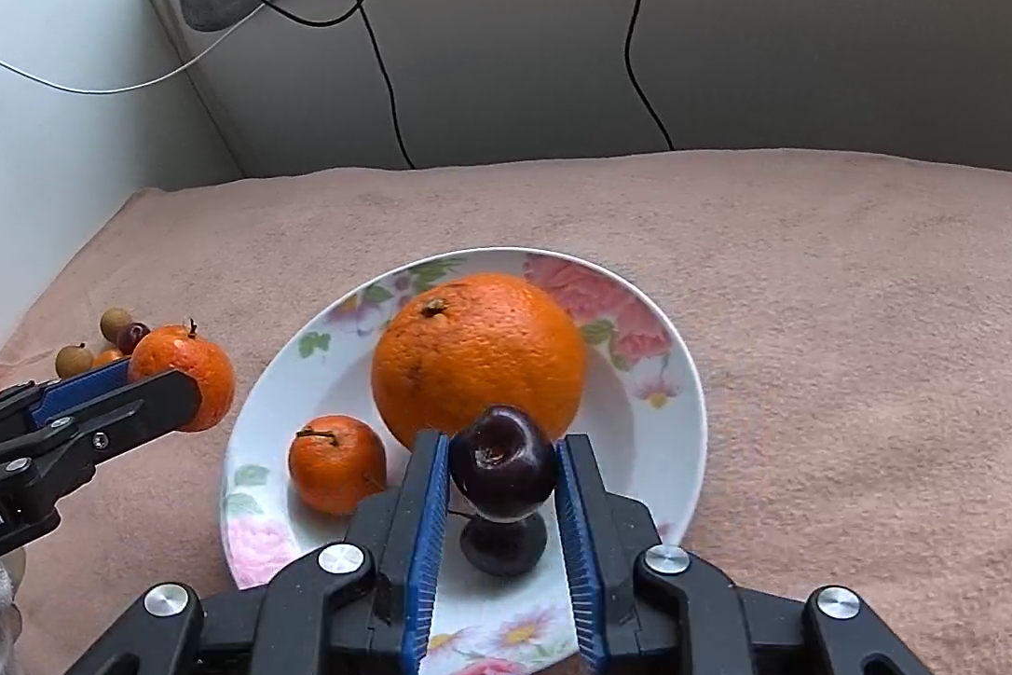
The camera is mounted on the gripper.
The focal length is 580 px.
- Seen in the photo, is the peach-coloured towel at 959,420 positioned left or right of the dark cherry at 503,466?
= right
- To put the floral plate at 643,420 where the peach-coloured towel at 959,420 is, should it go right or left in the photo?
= right
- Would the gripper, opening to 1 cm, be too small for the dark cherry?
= Yes.
